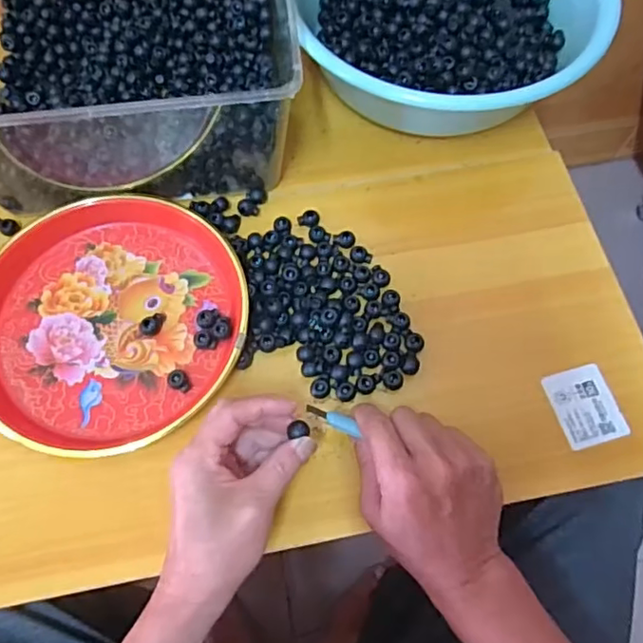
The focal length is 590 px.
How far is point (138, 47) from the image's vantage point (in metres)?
0.54

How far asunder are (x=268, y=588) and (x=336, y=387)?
0.51m

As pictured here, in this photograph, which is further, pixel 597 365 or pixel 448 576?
pixel 597 365

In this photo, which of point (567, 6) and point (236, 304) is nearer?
point (236, 304)

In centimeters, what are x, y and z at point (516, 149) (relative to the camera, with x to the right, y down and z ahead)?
(18.1, -16.1, 54.8)

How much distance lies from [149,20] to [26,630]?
1.825 ft

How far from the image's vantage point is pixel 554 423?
1.511 feet

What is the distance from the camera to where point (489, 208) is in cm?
53.0

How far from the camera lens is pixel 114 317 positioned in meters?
0.48

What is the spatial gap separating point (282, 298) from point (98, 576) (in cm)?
24.4

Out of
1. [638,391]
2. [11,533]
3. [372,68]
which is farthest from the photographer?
[372,68]

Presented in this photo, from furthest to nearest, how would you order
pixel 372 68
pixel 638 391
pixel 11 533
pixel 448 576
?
1. pixel 372 68
2. pixel 638 391
3. pixel 11 533
4. pixel 448 576

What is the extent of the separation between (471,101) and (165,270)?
0.30m

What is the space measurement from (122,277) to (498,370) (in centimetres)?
32.1

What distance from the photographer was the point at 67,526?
43.4 cm

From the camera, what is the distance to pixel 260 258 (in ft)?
1.64

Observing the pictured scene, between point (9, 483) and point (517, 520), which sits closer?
point (9, 483)

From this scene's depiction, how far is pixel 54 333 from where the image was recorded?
477mm

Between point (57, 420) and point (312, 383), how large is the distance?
198 mm

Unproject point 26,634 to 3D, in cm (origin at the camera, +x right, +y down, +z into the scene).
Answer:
(-25.0, 26.4, 50.7)

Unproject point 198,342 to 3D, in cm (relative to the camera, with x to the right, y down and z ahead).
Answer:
(-9.9, 1.6, 47.0)

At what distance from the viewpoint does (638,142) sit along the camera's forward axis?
1018 mm

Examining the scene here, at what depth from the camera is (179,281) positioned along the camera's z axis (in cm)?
49.8
